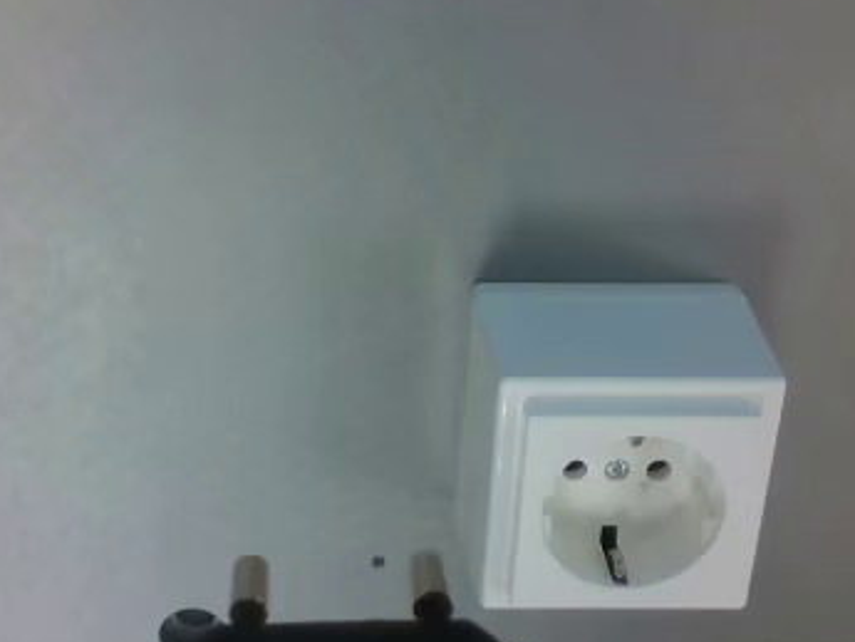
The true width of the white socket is 3 inches.
